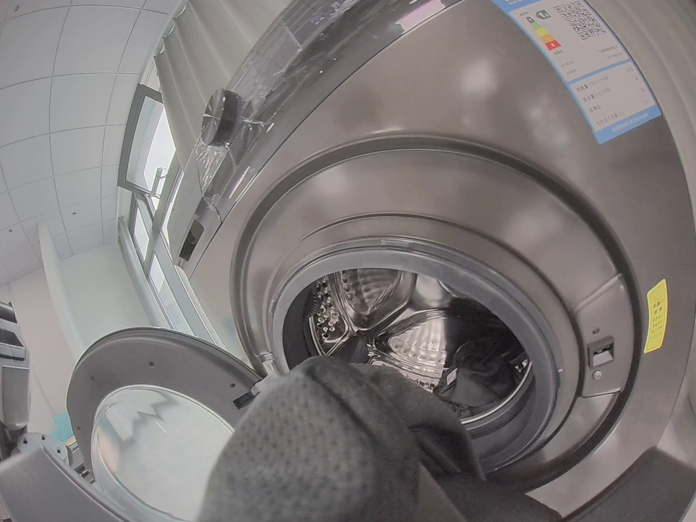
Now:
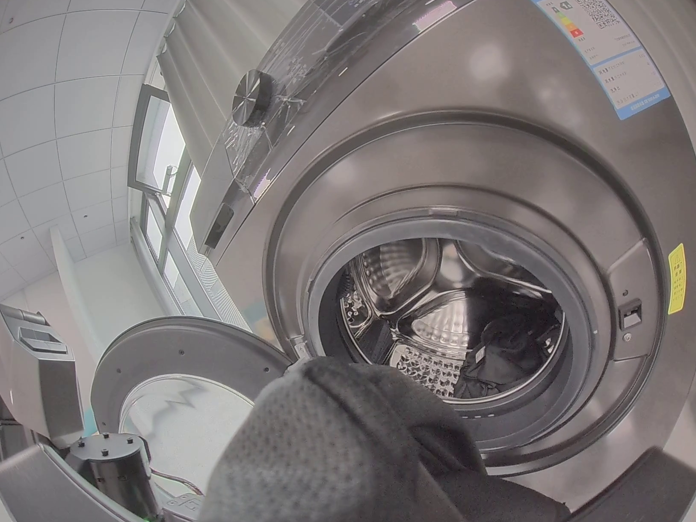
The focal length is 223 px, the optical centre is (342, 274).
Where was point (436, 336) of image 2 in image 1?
[413, 354]
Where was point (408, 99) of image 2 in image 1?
[364, 124]
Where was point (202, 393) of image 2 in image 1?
[173, 407]
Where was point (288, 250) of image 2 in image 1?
[254, 269]
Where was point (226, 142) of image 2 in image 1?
[197, 158]
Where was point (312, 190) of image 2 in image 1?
[274, 212]
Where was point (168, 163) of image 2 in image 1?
[159, 165]
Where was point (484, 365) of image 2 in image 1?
[456, 388]
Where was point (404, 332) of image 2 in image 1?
[381, 348]
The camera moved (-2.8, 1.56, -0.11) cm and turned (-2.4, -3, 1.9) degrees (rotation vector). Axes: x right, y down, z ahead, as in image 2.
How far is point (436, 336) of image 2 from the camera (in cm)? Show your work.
Same point in image 1: (413, 354)
Lens distortion: small
Corrected for the turn = (413, 354) rotated by (2.4, 3, -1.9) degrees = (427, 342)
Shift in x = 427 - 436 = -9 px, too small to triangulate
Depth ≈ 53.3 cm
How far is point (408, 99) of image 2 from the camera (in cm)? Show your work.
Same point in image 1: (364, 124)
Lens distortion: too large to triangulate
Depth ≈ 12.5 cm
